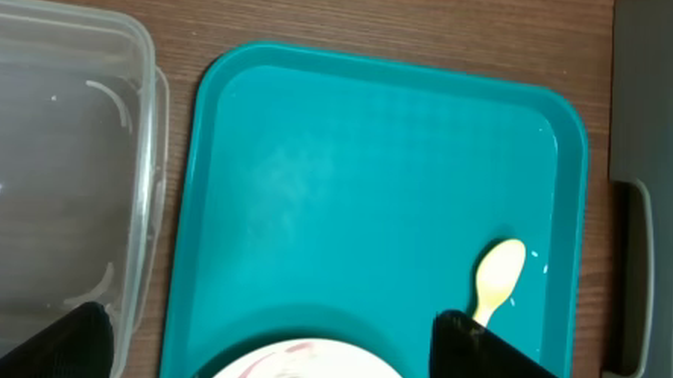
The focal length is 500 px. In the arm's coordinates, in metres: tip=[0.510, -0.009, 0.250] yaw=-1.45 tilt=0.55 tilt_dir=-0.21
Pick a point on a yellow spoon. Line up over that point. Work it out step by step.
Yellow spoon: pixel (500, 267)
Where the gripper would land: (199, 225)
Error right in the image ~ 0.223 m
Error up in the image ~ -0.032 m
Image right, in the arm's axes = (cos(yaw), sin(yaw)) = (cos(-1.45), sin(-1.45)) = (0.121, -0.993)
Image up, in the arm's axes = (-sin(yaw), cos(yaw)) = (0.993, 0.121)
Move = error right * image right + error up * image up = 0.223 * (0.121, -0.993) + (-0.032) * (0.993, 0.121) = (-0.005, -0.225) m
New position = tip + move = (0.510, -0.009) + (-0.005, -0.225) = (0.505, -0.234) m
Length of the move = sqrt((-0.005)**2 + (-0.225)**2) = 0.225 m
Already lined up (within 0.02 m)? 0.225 >= 0.02, so no
